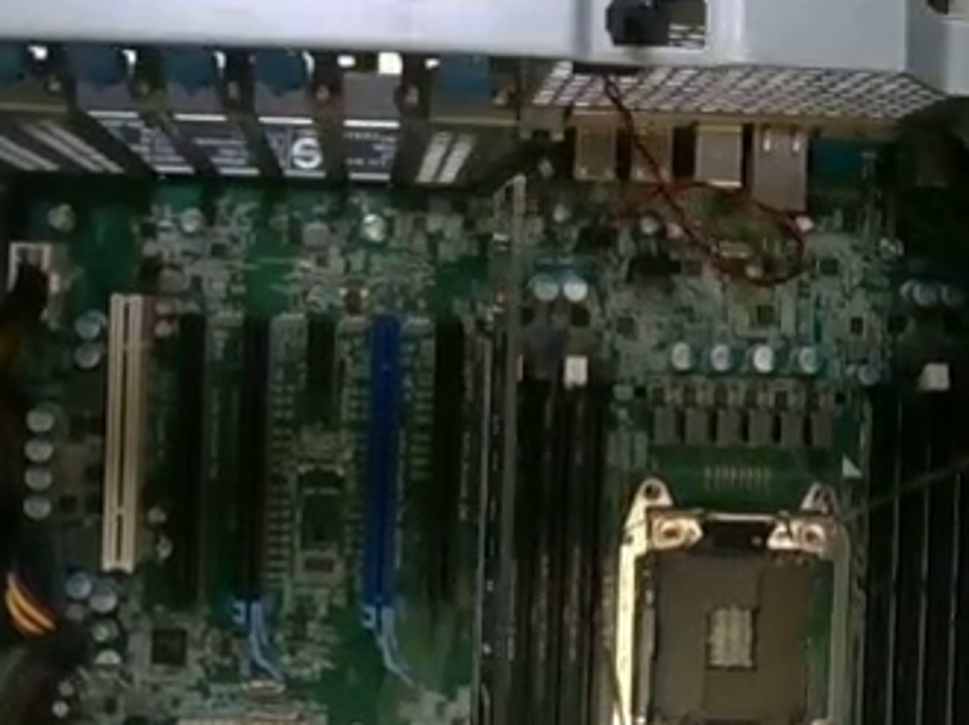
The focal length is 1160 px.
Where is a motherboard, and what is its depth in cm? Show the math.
Location: (318, 406)
Endpoints: (34, 547), (938, 535)
Size in pixels = √((938 - 34)² + (547 - 535)²) = 904 px
True size ≈ 29.4 cm
Distance from the camera = focal length · true size / size in pixels = 1160 · 29.4 / 904 = 37.7 cm
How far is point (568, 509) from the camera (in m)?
0.375
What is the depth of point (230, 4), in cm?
22.3
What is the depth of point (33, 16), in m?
0.222
